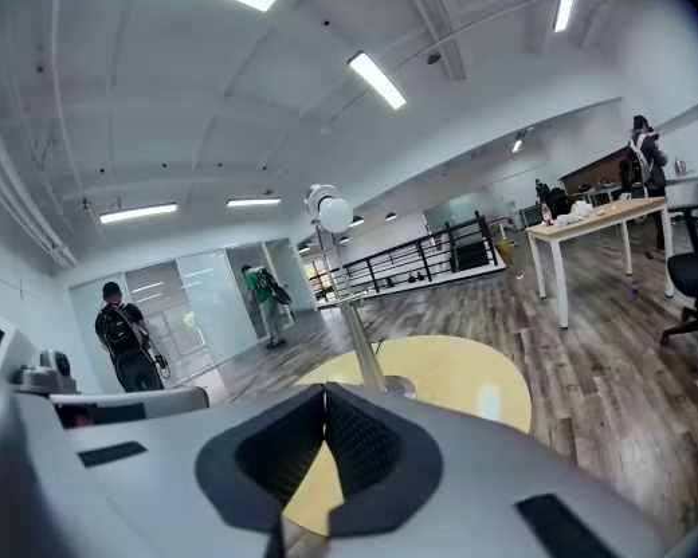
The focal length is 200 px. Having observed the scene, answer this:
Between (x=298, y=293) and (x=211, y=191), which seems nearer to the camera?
(x=211, y=191)

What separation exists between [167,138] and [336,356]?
4.21 meters

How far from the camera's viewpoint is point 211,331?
368.1cm

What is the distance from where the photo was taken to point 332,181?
4.73m

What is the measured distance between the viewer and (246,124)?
106.59 inches

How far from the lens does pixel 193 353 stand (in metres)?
3.30

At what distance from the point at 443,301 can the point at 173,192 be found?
215.23 inches

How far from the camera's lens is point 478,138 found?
284.6 cm

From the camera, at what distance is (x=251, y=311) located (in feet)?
14.70

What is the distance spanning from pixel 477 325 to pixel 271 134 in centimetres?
440.7

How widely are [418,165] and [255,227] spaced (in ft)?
13.76

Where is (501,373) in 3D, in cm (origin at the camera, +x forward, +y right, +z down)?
(35.1, 31.8, 18.9)

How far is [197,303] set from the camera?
3622 millimetres

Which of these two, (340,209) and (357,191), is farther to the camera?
(357,191)

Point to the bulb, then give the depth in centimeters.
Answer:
(332, 212), 29.3 centimeters

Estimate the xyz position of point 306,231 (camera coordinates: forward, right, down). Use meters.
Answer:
(5.640, -1.191, -1.375)

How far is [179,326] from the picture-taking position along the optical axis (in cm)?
322.9
